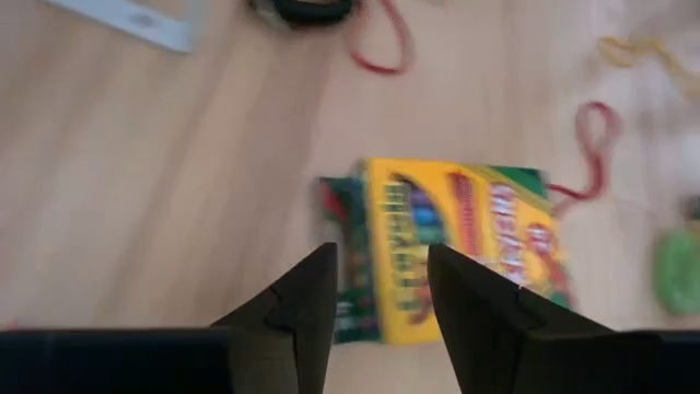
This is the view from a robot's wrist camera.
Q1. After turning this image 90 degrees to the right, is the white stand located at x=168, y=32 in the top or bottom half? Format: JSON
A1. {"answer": "top"}

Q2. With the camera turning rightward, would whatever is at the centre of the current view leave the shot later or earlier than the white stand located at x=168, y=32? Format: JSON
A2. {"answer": "later"}

